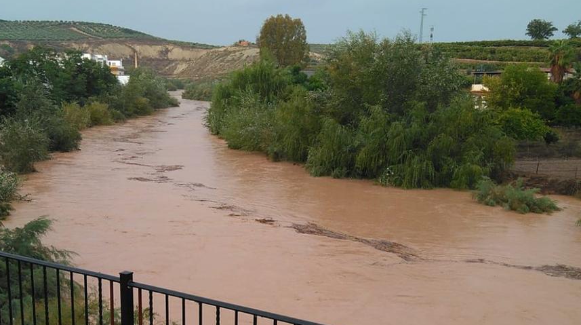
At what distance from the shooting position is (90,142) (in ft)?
111

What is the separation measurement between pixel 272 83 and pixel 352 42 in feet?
40.6

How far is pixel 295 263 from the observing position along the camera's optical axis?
40.0ft

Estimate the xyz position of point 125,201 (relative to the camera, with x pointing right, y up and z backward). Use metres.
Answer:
(-5.25, -1.23, -17.78)

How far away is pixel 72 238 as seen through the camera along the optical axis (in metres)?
13.2

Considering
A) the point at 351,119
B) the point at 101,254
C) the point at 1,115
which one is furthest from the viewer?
the point at 1,115

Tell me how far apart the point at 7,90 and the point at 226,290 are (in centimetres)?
3464

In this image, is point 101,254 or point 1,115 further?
point 1,115

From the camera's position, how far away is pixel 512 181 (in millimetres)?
22440

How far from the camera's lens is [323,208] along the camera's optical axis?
18275 millimetres

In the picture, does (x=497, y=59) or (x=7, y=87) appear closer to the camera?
(x=7, y=87)

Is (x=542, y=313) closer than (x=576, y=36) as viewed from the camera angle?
Yes

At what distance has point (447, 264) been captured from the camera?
1285 centimetres

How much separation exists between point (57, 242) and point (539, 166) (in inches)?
783

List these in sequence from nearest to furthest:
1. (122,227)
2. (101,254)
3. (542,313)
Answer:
1. (542,313)
2. (101,254)
3. (122,227)

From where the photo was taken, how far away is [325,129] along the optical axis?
79.2 feet

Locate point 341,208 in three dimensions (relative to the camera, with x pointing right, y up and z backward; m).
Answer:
(1.61, -1.48, -18.37)

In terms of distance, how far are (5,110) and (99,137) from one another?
7136mm

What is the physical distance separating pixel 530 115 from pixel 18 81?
3151 centimetres

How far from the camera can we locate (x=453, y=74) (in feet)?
78.5

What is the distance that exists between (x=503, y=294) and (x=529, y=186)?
12223mm

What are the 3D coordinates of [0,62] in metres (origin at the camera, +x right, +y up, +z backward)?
(-33.14, 11.42, -62.95)

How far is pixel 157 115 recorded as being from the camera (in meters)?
57.2
